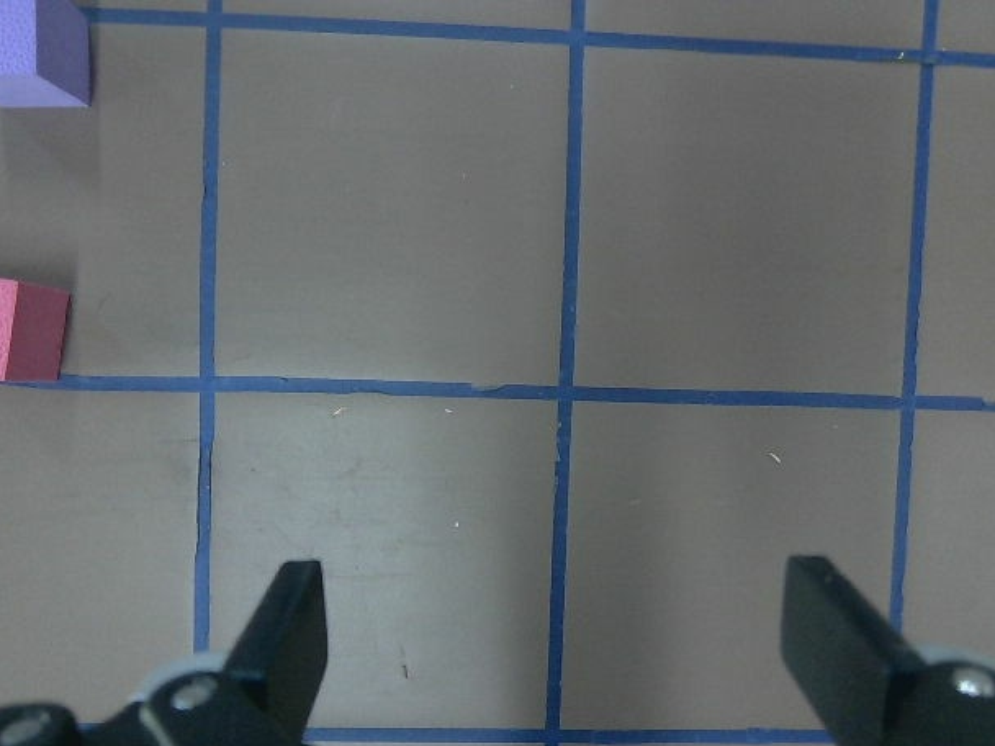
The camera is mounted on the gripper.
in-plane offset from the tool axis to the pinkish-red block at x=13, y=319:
left by 11.9 inches, then up by 0.8 inches
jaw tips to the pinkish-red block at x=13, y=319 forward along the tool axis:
11.4 inches
